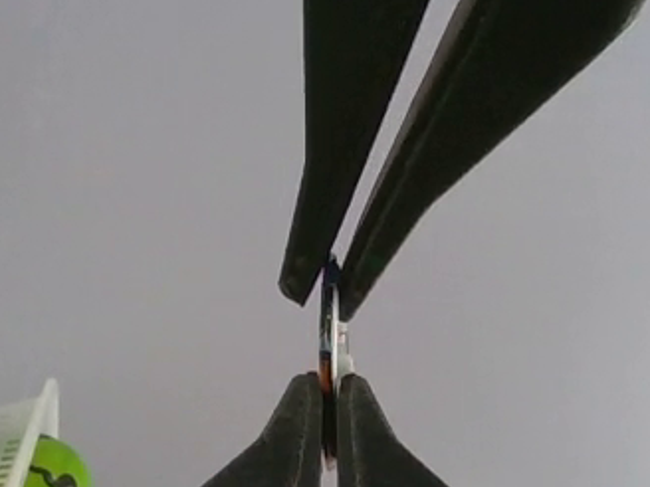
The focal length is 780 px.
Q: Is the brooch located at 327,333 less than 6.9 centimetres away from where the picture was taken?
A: No.
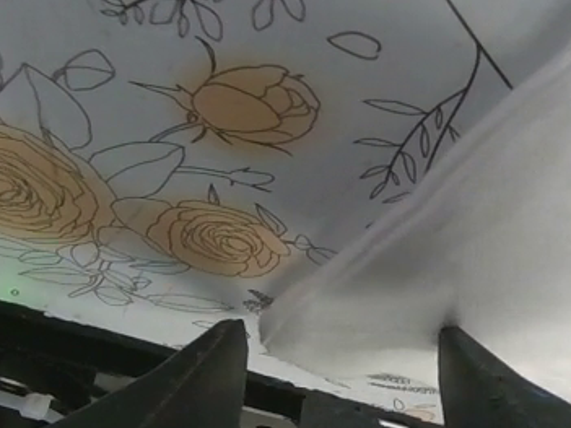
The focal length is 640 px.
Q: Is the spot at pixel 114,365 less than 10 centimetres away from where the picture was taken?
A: No.
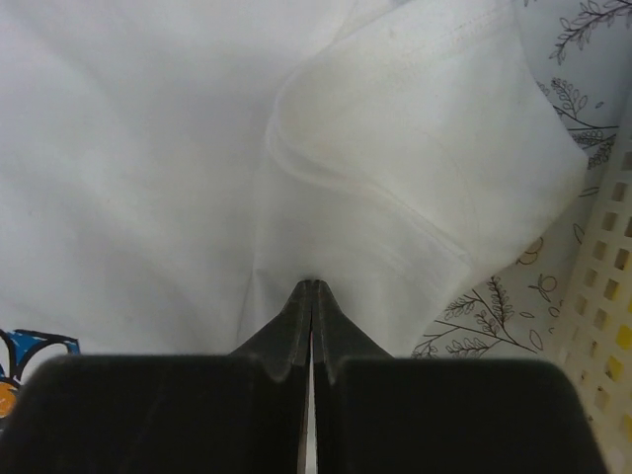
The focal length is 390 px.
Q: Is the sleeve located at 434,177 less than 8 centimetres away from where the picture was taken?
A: No.
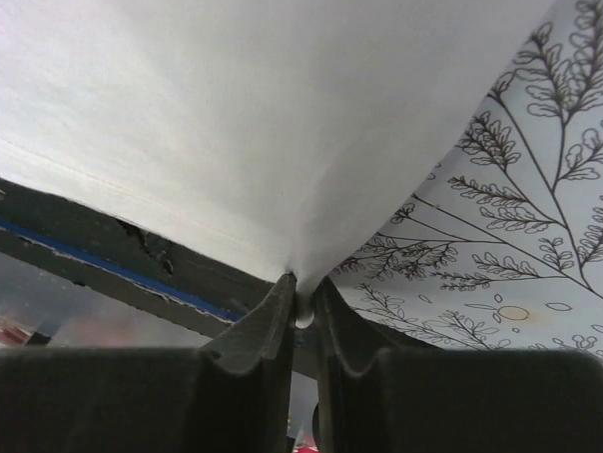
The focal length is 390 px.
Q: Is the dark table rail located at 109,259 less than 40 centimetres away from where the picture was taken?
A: Yes.
